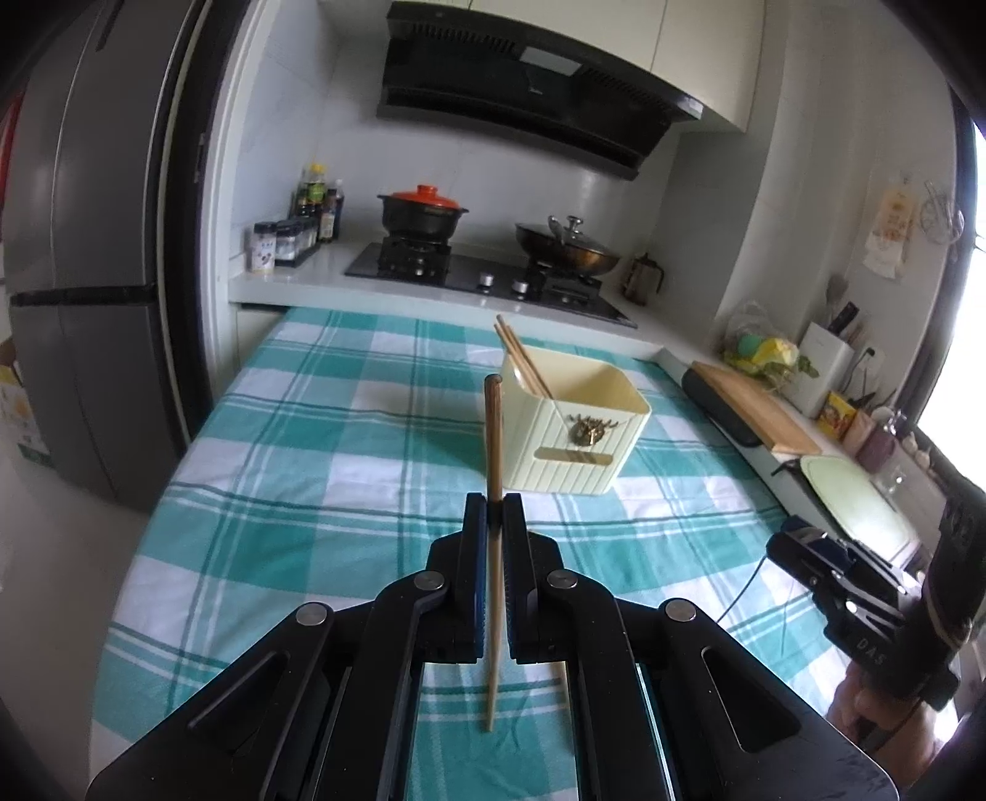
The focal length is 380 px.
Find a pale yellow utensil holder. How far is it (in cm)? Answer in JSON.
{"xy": [583, 407], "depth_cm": 37.2}
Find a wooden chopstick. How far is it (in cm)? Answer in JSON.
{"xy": [491, 705], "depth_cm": 21.7}
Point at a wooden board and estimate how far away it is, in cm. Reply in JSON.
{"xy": [747, 398], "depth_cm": 68.0}
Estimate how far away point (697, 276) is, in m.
1.040
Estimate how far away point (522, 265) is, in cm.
127.8
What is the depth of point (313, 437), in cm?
41.5
